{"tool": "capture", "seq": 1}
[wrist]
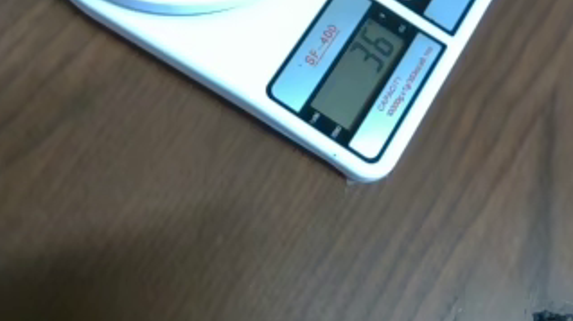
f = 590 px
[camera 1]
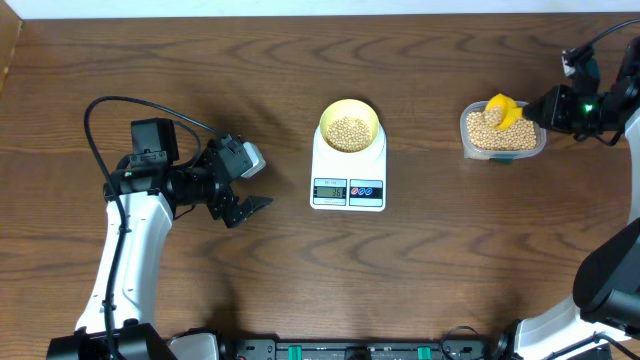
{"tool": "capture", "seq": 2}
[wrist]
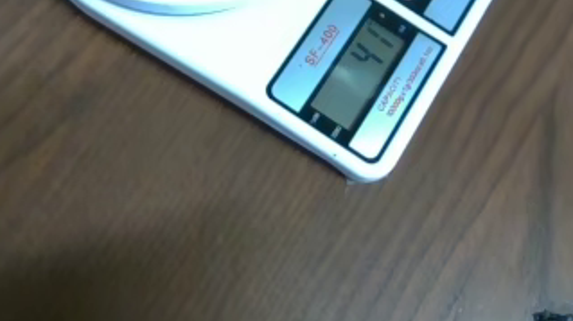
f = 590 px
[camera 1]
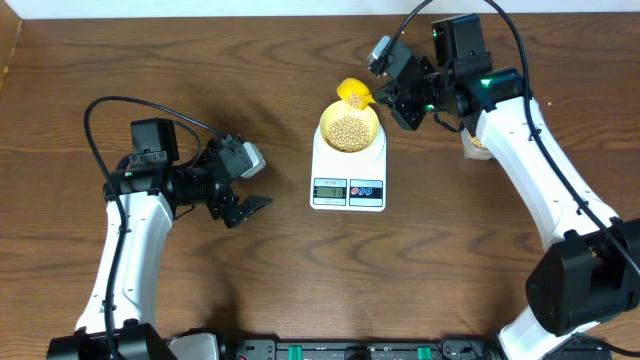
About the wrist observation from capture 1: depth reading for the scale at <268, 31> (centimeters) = 24.9
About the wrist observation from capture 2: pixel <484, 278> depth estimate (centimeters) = 24.3
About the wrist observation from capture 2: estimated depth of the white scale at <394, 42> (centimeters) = 25.8
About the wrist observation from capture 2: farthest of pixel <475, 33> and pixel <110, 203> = pixel <475, 33>
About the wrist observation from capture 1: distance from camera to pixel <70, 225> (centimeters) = 23.8
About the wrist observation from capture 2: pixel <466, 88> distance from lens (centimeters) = 27.2
